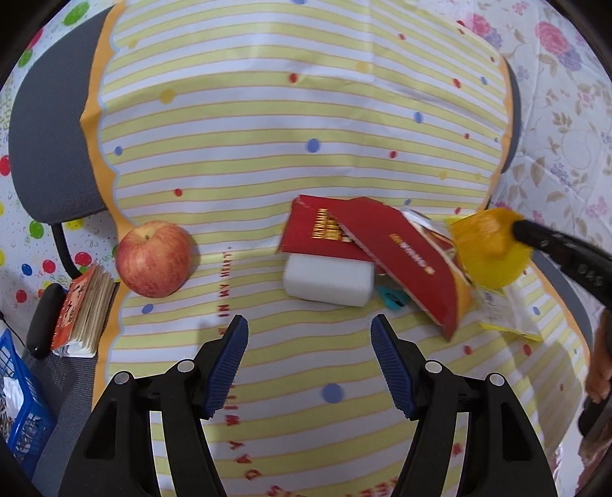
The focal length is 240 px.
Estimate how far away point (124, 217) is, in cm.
20.3
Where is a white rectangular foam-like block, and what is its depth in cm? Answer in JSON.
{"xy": [332, 280], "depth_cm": 18.3}
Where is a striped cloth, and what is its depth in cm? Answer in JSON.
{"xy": [222, 111], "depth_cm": 16.3}
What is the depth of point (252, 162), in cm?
20.2
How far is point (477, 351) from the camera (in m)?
0.160
